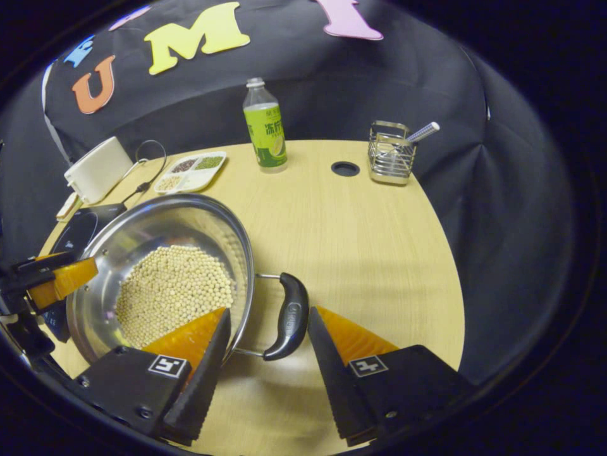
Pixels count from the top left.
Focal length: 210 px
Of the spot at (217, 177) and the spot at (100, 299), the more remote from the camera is the spot at (217, 177).
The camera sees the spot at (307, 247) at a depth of 26.1 centimetres.
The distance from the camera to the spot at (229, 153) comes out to 47.9 centimetres.
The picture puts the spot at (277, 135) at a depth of 33.0 centimetres.
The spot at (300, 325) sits 13.1 centimetres from the camera.
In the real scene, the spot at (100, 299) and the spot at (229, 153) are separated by 47.7 centimetres, point to point.
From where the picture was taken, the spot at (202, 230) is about 23.6 centimetres away.
